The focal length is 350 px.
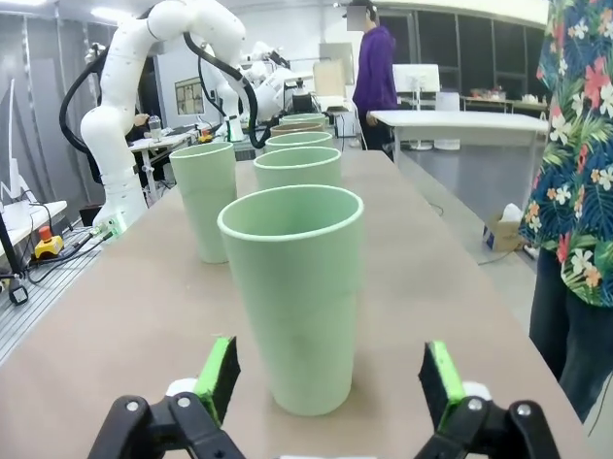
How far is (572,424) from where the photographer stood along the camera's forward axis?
18.8 cm

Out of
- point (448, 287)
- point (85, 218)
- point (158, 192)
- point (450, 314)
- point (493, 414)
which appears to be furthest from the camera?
point (158, 192)

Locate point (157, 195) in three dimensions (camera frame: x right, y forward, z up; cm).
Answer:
(-123.1, 270.1, 28.8)

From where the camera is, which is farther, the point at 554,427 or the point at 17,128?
the point at 17,128

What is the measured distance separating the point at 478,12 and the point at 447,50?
1.061 m

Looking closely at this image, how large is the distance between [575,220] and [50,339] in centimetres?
77.9

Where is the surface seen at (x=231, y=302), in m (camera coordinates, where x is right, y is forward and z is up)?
(-0.089, 0.402, -0.087)

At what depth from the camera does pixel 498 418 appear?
8.1 centimetres

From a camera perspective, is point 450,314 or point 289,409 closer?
point 289,409

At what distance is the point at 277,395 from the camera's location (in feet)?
0.840

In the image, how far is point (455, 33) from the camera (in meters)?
5.209

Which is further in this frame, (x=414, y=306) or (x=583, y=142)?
(x=583, y=142)

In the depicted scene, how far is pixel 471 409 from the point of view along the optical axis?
0.082 m

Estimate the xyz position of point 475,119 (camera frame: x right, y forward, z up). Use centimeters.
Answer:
(99.2, 181.5, 65.2)

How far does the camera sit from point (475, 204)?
9.770 ft

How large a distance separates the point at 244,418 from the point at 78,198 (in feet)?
17.822

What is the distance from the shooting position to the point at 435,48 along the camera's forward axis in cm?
536.7

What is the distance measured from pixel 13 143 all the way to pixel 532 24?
27.967 ft

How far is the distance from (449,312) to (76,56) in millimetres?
5875

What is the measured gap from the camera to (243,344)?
0.331 metres

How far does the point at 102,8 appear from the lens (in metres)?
3.793

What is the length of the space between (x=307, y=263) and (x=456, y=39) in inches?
264.55

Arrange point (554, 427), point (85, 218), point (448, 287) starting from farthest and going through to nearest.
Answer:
point (85, 218) → point (448, 287) → point (554, 427)
